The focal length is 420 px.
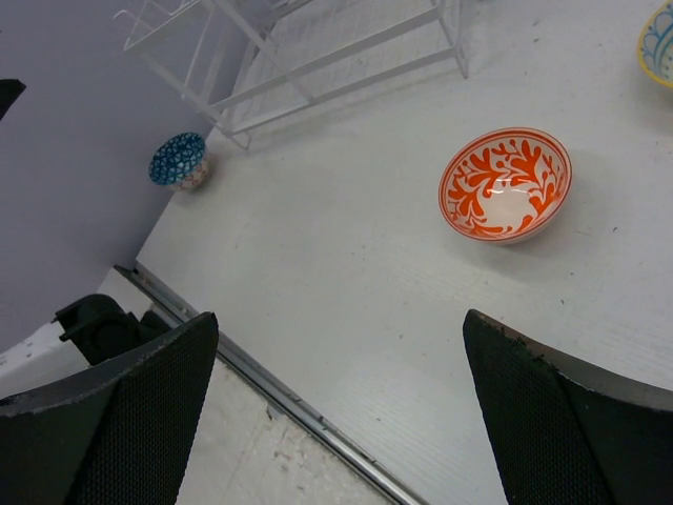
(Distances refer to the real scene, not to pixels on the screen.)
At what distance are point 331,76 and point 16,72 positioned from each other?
478 mm

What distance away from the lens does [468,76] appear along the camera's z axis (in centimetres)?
50.4

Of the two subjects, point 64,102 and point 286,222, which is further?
point 64,102

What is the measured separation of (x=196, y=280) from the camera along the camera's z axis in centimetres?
65.5

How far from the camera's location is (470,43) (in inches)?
20.56

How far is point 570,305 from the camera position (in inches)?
13.67

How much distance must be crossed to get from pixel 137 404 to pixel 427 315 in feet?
1.154

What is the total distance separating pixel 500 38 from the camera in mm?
499

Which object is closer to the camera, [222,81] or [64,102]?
[64,102]

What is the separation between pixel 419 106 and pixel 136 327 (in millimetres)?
472

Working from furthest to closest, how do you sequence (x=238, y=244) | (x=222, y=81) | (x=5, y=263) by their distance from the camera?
(x=222, y=81) → (x=5, y=263) → (x=238, y=244)

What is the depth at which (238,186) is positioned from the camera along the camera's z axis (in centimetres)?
69.0

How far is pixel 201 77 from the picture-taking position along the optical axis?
793 mm

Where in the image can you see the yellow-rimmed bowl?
[659,42]

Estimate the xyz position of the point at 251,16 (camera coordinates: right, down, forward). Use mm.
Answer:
(-192, -500, 843)

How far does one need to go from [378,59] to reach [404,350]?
1.431 feet

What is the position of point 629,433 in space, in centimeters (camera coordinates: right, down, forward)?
(4.3, 2.7, 6.2)

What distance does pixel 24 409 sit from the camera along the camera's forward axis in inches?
2.31
